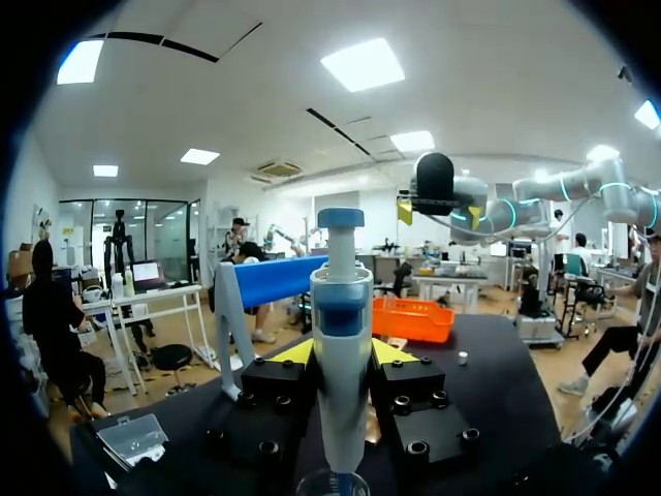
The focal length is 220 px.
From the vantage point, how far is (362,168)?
4.085m

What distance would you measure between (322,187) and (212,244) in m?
3.000

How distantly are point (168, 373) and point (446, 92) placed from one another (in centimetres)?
384.2

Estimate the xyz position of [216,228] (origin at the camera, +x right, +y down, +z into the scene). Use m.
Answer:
(-2.574, -0.615, 3.996)

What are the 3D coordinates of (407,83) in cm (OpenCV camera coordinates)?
(65.3, -172.1, 156.5)

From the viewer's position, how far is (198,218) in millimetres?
4386

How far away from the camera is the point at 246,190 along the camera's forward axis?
489.3cm

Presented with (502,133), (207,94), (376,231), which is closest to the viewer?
(207,94)

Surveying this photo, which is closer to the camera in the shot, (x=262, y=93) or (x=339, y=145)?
(x=262, y=93)

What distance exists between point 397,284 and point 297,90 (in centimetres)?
226.4

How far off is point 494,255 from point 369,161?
3.444m

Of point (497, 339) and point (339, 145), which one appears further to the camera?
point (339, 145)

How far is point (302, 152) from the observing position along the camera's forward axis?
3.394 metres

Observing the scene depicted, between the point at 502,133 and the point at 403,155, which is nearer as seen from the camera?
the point at 502,133

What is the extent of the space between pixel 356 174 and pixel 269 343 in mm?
3686

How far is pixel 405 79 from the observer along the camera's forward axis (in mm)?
1502

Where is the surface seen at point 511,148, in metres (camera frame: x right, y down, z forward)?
(2.837, -1.833, 2.459)

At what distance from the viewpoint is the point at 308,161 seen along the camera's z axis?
3.858m

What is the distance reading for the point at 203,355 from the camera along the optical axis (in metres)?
1.623

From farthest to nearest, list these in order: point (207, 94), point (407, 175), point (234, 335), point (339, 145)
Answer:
point (407, 175), point (339, 145), point (207, 94), point (234, 335)

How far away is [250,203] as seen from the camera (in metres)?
5.033

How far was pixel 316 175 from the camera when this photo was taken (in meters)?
4.569

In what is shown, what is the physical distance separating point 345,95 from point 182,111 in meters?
1.868
